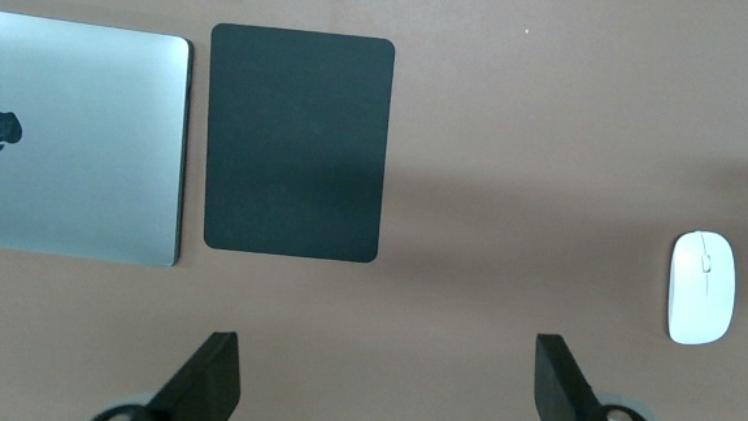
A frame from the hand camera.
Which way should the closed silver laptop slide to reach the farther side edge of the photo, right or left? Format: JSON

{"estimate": "right"}

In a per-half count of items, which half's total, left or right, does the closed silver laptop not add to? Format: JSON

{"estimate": "right"}

